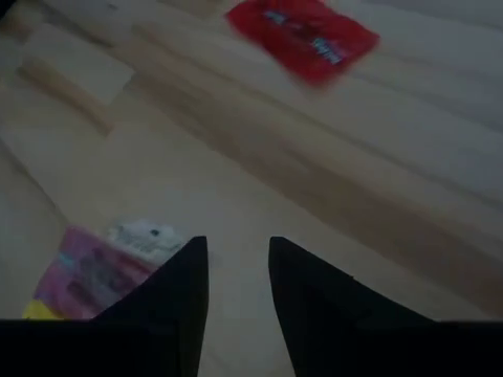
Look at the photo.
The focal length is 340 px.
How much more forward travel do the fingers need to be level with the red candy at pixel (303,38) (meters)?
The red candy at pixel (303,38) is 0.170m ahead.

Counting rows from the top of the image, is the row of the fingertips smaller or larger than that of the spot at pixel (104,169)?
The row number is larger for the fingertips.

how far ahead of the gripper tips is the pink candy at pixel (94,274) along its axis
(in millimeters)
107mm.

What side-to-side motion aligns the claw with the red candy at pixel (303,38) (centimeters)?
It comes to 5.6cm right.

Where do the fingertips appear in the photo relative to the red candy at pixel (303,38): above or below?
The fingertips appear below the red candy at pixel (303,38) in the photo.

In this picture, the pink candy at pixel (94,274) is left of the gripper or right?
Hmm, left.

